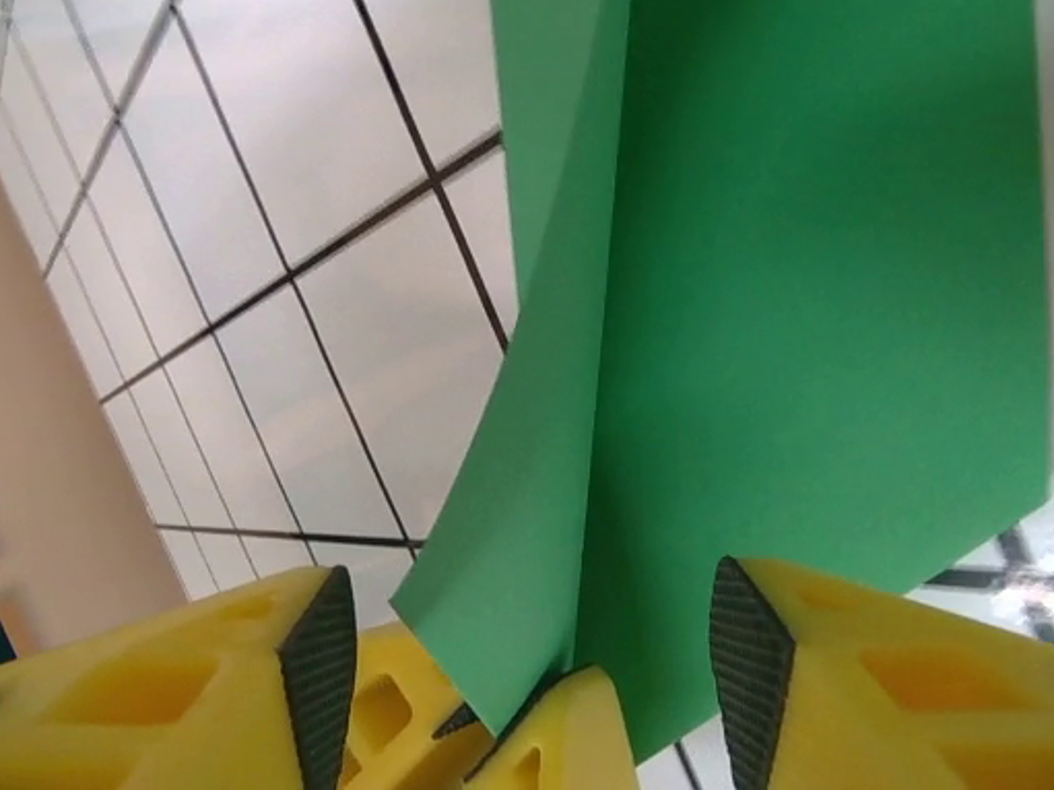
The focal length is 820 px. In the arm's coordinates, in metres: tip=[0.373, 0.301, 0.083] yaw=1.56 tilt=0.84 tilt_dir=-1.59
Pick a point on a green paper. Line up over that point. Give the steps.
Green paper: pixel (815, 366)
Going straight down, the gripper lands at: (835, 386)
Offset right in the picture ≈ -0.004 m
Offset up in the picture ≈ 0.003 m
Picture right, in the arm's axes = (cos(yaw), sin(yaw)) = (cos(1.56), sin(1.56)) = (0.011, 1.000)
Picture up, in the arm's axes = (-sin(yaw), cos(yaw)) = (-1.000, 0.011)
Move = offset right * picture right + offset up * picture up = -0.004 * (0.011, 1.000) + 0.003 * (-1.000, 0.011) = (-0.003, -0.004) m
New position = tip + move = (0.373, 0.301) + (-0.003, -0.004) = (0.370, 0.297) m
Length of the move = sqrt((-0.003)^2 + (-0.004)^2) = 0.005 m
Already lined up (within 0.02 m)? 0.005 < 0.02, so yes
